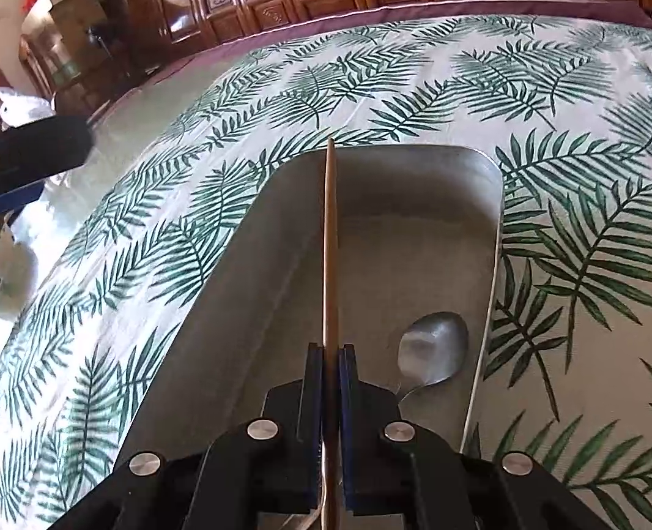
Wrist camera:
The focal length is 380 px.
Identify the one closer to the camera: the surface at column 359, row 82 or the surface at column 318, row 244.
The surface at column 318, row 244
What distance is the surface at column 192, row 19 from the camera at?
51.5 inches
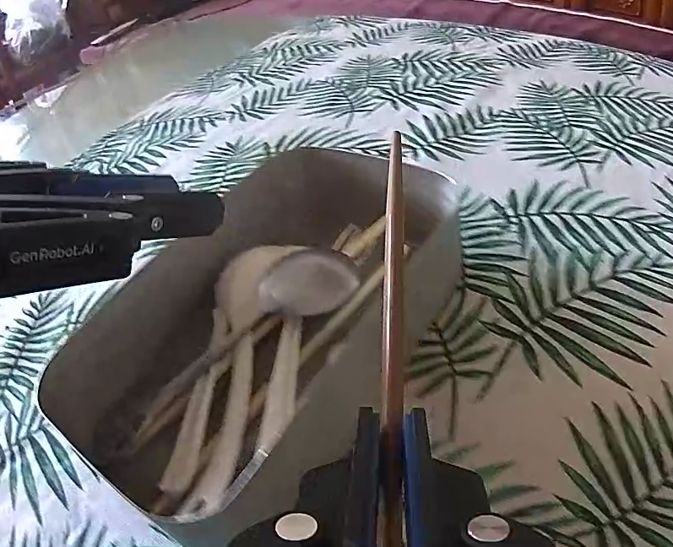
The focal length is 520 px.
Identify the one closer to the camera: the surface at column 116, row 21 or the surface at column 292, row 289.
The surface at column 292, row 289
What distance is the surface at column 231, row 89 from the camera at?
22.1 inches
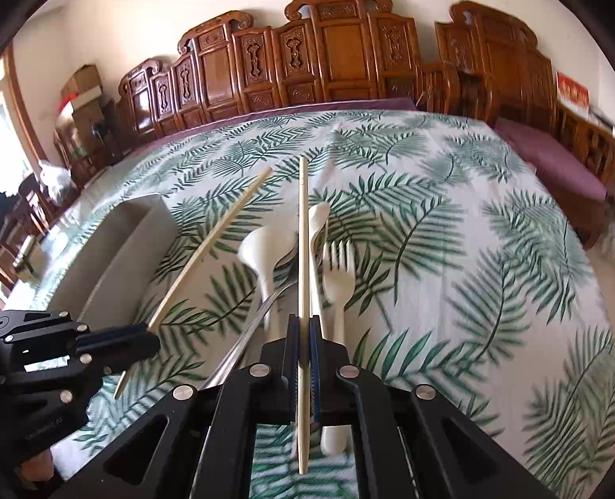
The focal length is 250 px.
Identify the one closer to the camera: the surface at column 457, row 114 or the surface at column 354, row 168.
The surface at column 354, row 168
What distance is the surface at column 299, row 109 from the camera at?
38.2 inches
